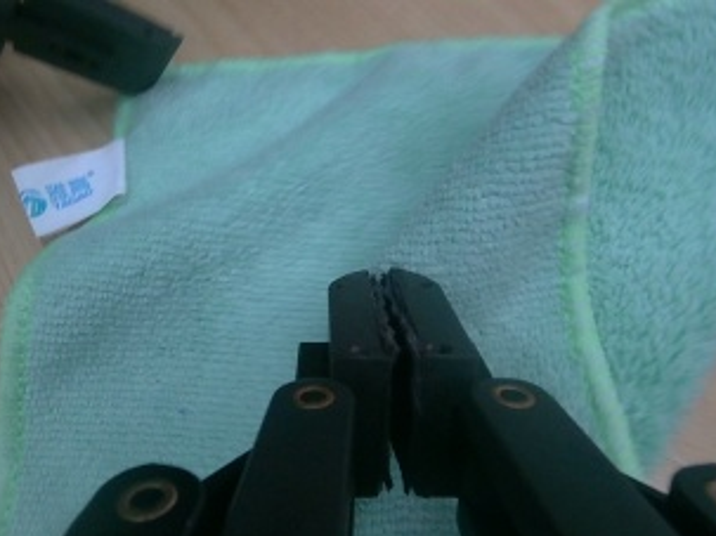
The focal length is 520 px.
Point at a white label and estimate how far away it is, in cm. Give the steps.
Position in the image: (72, 185)
Opposite edges: (23, 205), (125, 175)
Size in pixels = √((125 − 23)² + (205 − 175)²) = 106 px
Actual size ≈ 3.0 cm
Distance = focal length × actual size ÷ size in pixels = 520 × 3.0 ÷ 106 = 14.7 cm
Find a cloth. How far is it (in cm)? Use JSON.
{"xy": [225, 272], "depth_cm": 12.2}
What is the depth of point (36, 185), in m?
0.15
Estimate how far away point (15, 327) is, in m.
0.11
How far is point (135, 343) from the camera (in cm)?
11.3
